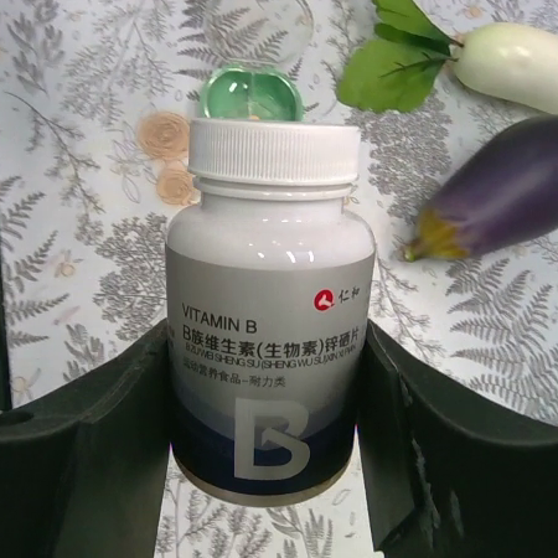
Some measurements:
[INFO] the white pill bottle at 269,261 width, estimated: 46 millimeters
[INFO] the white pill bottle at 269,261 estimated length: 86 millimeters
